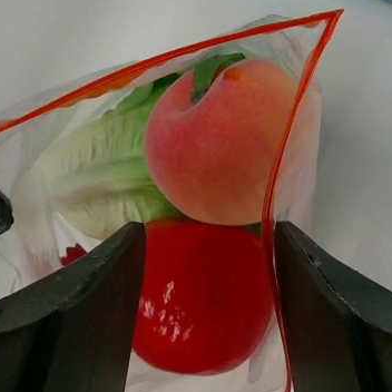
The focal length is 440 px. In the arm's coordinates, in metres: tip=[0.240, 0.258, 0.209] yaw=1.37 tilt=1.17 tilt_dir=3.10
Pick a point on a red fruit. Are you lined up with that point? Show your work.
Red fruit: at (197, 312)
Spot straight below the gripper: (246, 244)
Error right in the picture ≈ -0.019 m
Error up in the picture ≈ -0.028 m
Picture right, in the arm's axes = (cos(yaw), sin(yaw)) = (cos(1.37), sin(1.37)) = (0.199, 0.980)
Picture up, in the arm's axes = (-sin(yaw), cos(yaw)) = (-0.980, 0.199)
Move = error right × picture right + error up × picture up = -0.019 × (0.199, 0.980) + (-0.028) × (-0.980, 0.199) = (0.024, -0.024) m
Target = tip + move = (0.240, 0.258) + (0.024, -0.024) = (0.264, 0.234) m
Distance to move = √(0.024² + (-0.024)²) = 0.034 m
Lined up (within 0.02 m)? 0.034 ≥ 0.02, so no
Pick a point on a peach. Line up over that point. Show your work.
Peach: at (219, 150)
Spot straight below the gripper: (246, 244)
Error right in the picture ≈ -0.002 m
Error up in the picture ≈ 0.033 m
Picture right, in the arm's axes = (cos(yaw), sin(yaw)) = (cos(1.37), sin(1.37)) = (0.199, 0.980)
Picture up, in the arm's axes = (-sin(yaw), cos(yaw)) = (-0.980, 0.199)
Move = error right × picture right + error up × picture up = -0.002 × (0.199, 0.980) + 0.033 × (-0.980, 0.199) = (-0.033, 0.005) m
Target = tip + move = (0.240, 0.258) + (-0.033, 0.005) = (0.207, 0.263) m
Distance to move = √((-0.033)² + 0.005²) = 0.033 m
Already lined up (within 0.02 m)? 0.033 ≥ 0.02, so no
